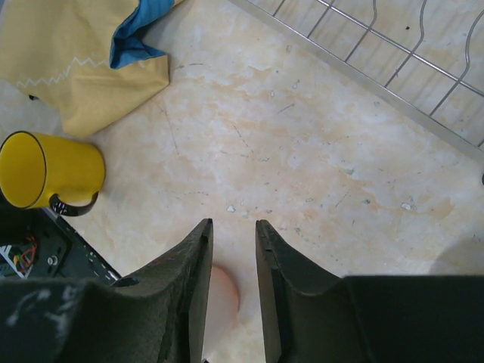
**Question:** distance gripper fingertips→the cloth at (74, 54), in mm?
**Answer:** 400 millimetres

**Question:** Left or right of the gripper: the yellow mug at (53, 172)?
**Answer:** Left

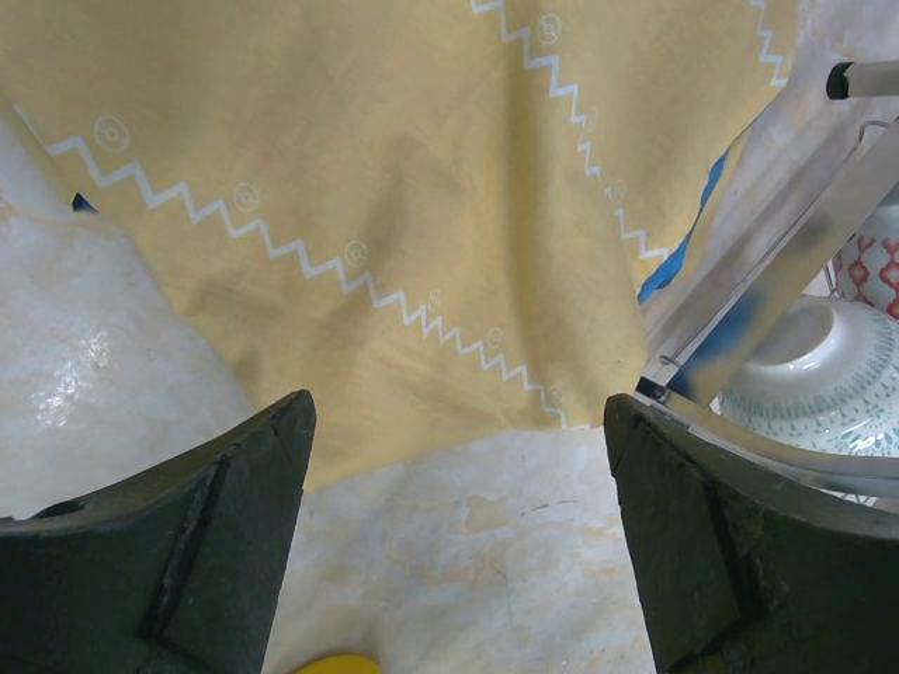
**Question:** distance gripper fingertips→the blue patterned bowl at (816, 389), in mm?
**Answer:** 219 millimetres

**Question:** Left or right of the gripper: the yellow cloth at (408, 204)?
**Answer:** Left

